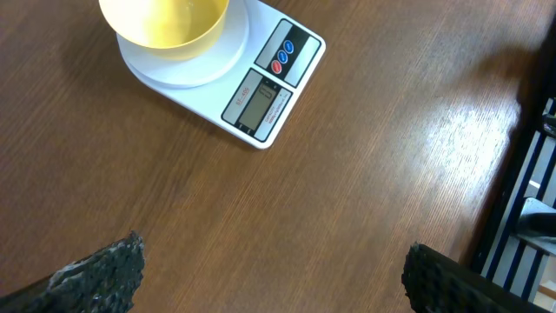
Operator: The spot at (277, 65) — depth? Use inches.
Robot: I'd estimate 12.6 in.
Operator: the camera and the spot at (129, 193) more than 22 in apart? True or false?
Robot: False
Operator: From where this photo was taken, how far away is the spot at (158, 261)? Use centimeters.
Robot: About 29.6 cm.
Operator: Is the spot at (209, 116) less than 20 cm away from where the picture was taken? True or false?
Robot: False
